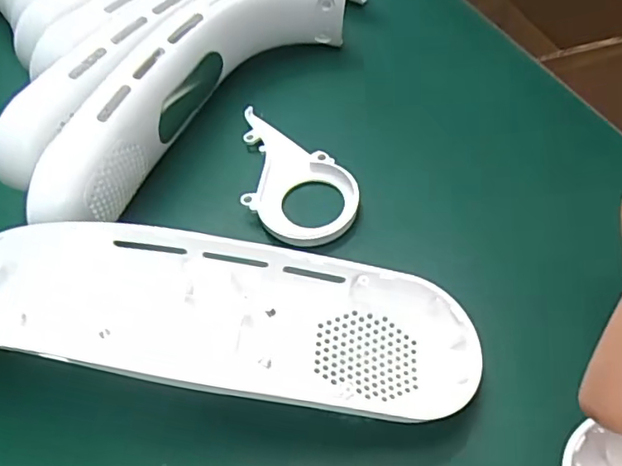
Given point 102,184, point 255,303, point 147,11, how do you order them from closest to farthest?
1. point 255,303
2. point 102,184
3. point 147,11

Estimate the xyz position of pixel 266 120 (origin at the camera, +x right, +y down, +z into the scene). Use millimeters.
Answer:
(-23, -59, 296)

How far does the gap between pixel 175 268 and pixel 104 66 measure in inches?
4.52

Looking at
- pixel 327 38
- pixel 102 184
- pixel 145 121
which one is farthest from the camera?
pixel 327 38

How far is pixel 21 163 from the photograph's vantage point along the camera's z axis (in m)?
0.245

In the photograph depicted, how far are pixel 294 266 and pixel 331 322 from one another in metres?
0.025

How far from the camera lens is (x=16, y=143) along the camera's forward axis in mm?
241

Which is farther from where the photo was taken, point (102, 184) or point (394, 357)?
point (102, 184)

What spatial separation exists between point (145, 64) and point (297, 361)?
151 millimetres

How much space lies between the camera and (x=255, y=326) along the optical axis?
19.8 cm

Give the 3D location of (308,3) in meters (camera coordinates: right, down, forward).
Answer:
(-0.002, -0.123, 0.306)

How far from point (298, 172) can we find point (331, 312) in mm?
86

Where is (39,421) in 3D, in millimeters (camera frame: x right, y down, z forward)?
(-94, 66, 198)

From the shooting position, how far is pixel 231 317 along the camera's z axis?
0.655 ft

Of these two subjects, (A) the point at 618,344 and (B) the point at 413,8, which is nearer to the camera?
(A) the point at 618,344

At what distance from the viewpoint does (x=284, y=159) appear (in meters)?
0.275

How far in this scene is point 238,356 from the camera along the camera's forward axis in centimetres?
19.2

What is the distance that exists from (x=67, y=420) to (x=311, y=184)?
0.140 metres

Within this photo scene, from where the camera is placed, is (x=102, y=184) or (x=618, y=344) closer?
(x=618, y=344)

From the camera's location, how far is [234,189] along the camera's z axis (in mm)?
268

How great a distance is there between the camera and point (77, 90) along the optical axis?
252mm

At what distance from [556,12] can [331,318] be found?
1140 mm

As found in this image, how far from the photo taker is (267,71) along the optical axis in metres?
0.320
